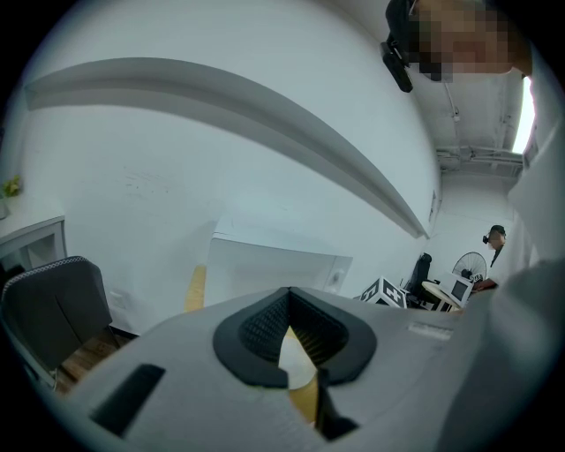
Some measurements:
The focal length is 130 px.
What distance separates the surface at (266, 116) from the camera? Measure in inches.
Around 20.8 in.
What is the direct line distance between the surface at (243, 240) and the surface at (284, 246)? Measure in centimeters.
Around 10.6 cm.
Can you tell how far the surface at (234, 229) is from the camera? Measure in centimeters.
Around 34.2 cm.
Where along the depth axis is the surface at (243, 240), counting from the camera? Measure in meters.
Around 0.279 m.
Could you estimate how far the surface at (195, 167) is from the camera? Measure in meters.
Around 0.467 m.
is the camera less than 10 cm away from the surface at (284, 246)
No.
